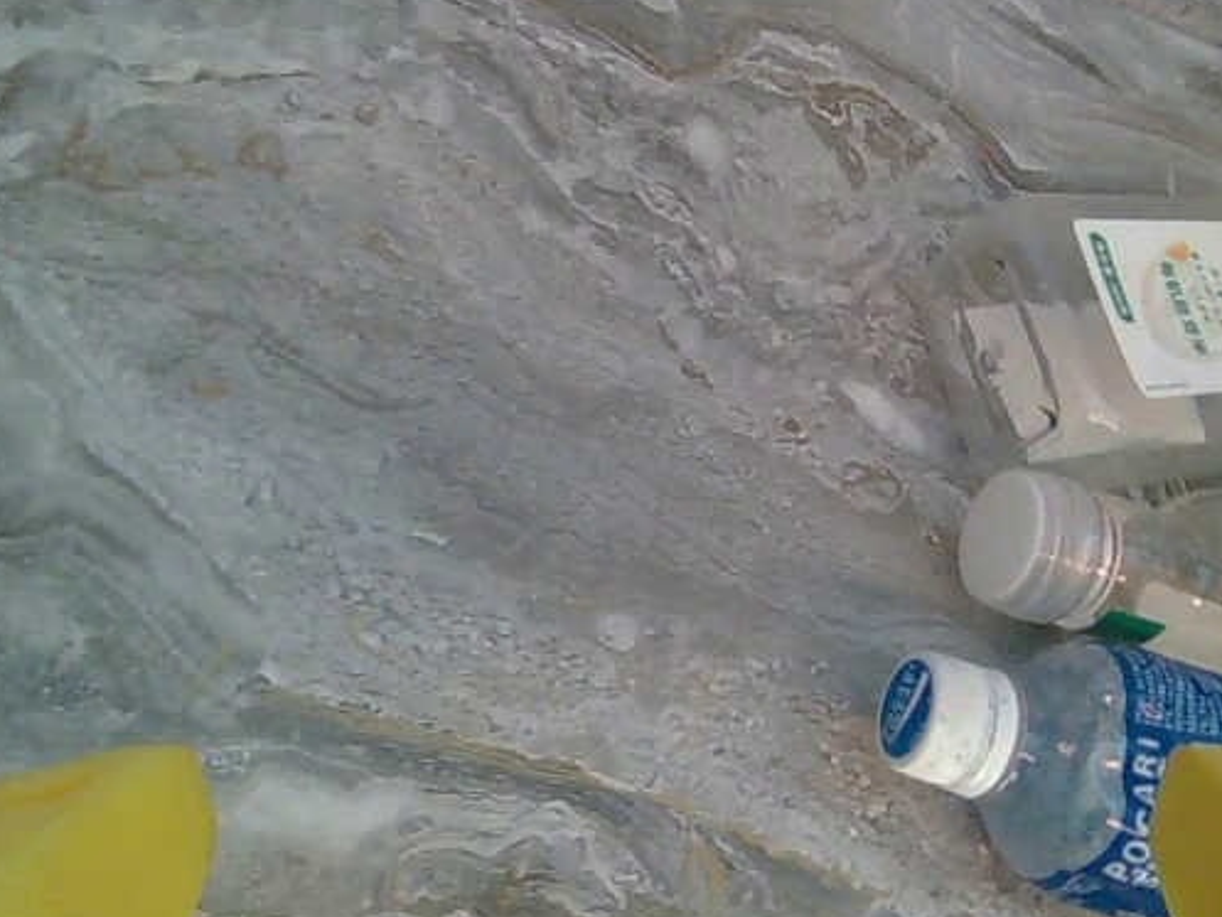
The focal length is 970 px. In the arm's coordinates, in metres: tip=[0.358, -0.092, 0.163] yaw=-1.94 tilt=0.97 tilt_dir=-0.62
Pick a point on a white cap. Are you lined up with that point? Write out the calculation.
White cap: at (952, 709)
Going straight down, the gripper lands at: (464, 877)
Error right in the image ~ 0.101 m
Error up in the image ~ 0.035 m
Image right, in the arm's axes = (cos(yaw), sin(yaw)) = (cos(-1.94), sin(-1.94)) = (-0.361, -0.933)
Image up, in the arm's axes = (-sin(yaw), cos(yaw)) = (0.933, -0.361)
Move = error right * image right + error up * image up = 0.101 * (-0.361, -0.933) + 0.035 * (0.933, -0.361) = (-0.004, -0.107) m
New position = tip + move = (0.358, -0.092) + (-0.004, -0.107) = (0.354, -0.199) m
Distance to move = sqrt((-0.004)**2 + (-0.107)**2) = 0.107 m
Lined up (within 0.02 m)? 0.107 >= 0.02, so no
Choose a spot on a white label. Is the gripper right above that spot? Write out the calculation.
White label: at (1208, 320)
Going straight down, the gripper lands at: (464, 877)
Error right in the image ~ 0.206 m
Error up in the image ~ 0.158 m
Image right, in the arm's axes = (cos(yaw), sin(yaw)) = (cos(-1.94), sin(-1.94)) = (-0.361, -0.933)
Image up, in the arm's axes = (-sin(yaw), cos(yaw)) = (0.933, -0.361)
Move = error right * image right + error up * image up = 0.206 * (-0.361, -0.933) + 0.158 * (0.933, -0.361) = (0.073, -0.249) m
New position = tip + move = (0.358, -0.092) + (0.073, -0.249) = (0.431, -0.341) m
Distance to move = sqrt(0.073**2 + (-0.249)**2) = 0.259 m
Lined up (within 0.02 m)? 0.259 >= 0.02, so no
